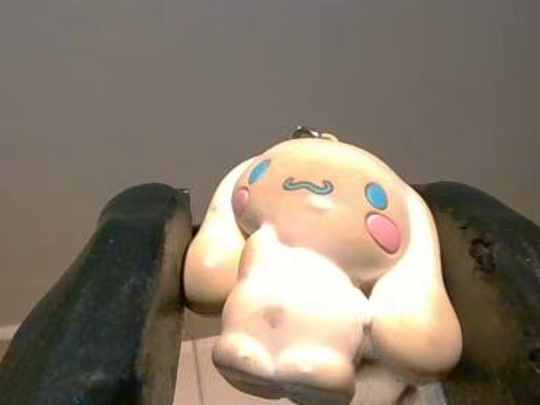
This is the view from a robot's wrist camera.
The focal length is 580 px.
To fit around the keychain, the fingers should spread 38 mm.
